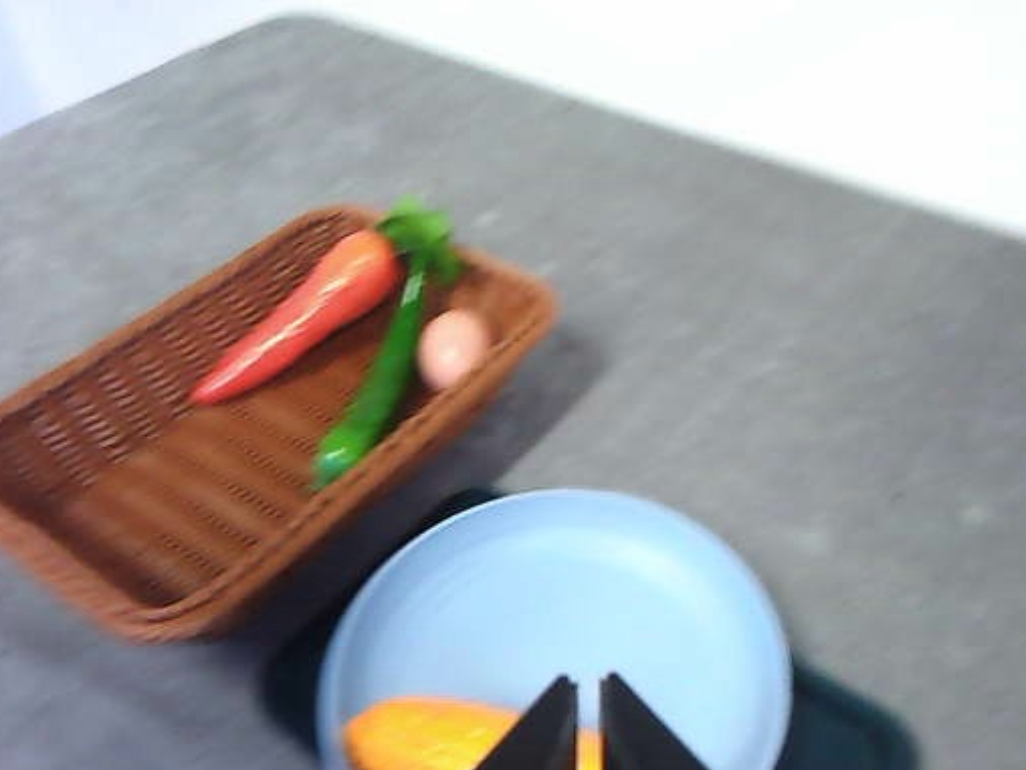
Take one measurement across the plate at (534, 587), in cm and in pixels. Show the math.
Physical size ≈ 20.4 cm
Edges: (319, 688), (782, 629)
Apparent size = √((782 − 319)² + (688 − 629)²) = 467 px
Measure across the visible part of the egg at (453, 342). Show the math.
Physical size ≈ 4.8 cm
Edges: (419, 371), (481, 320)
Apparent size = √((481 − 419)² + (371 − 320)²) = 80 px
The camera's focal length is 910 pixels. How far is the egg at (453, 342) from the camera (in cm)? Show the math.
Distance = focal length × physical size / apparent size = 910 × 4.8 / 80 = 54.6 cm
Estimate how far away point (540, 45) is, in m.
0.82
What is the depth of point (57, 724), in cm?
41.2
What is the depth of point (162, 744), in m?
0.41
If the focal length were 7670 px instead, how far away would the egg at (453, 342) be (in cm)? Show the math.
Distance = focal length × physical size / apparent size = 7670 × 4.8 / 80 = 460.2 cm
